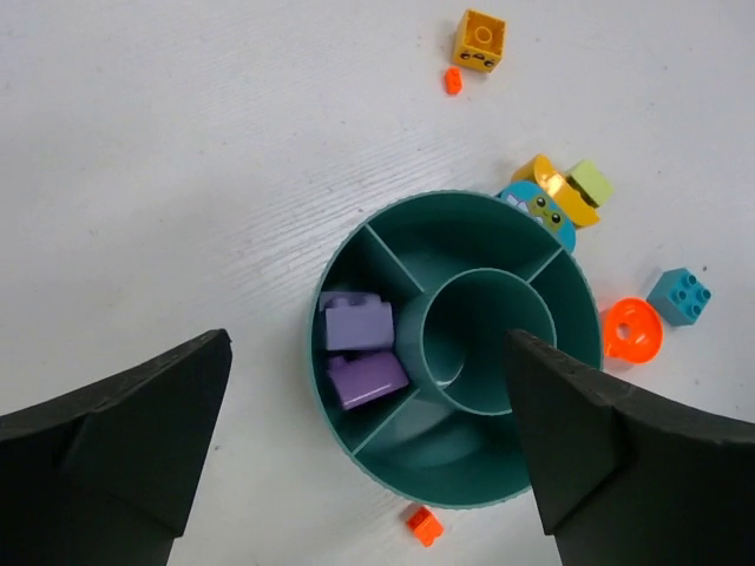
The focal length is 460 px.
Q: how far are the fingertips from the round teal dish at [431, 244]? roughly 15 cm
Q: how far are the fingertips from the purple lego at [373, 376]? roughly 7 cm
